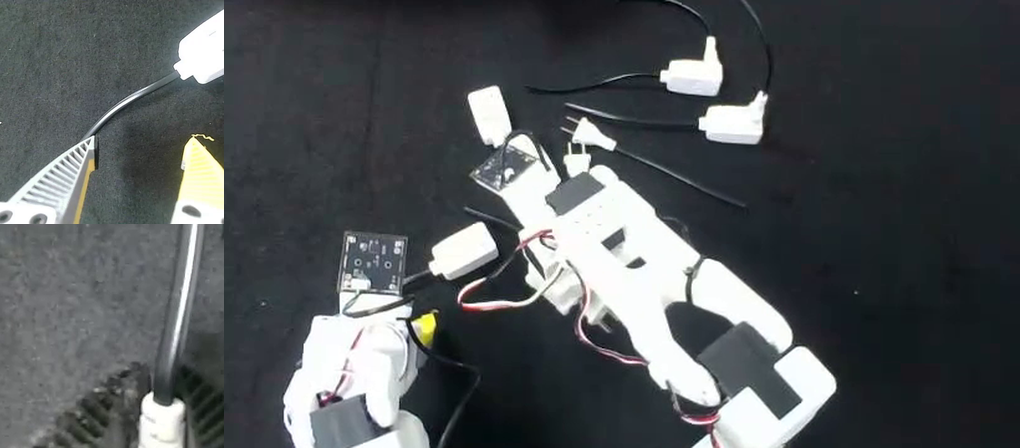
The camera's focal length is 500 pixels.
### Checking: how far is the white two-prong plug at x=162, y=439 from my camera right now in cm? Number only.
11.8

### depth of the surface at x=20, y=308
Answer in cm. Number only.
13.8

### How far is the surface at x=206, y=250 from where the picture was taken in cm? Number only.
12.1

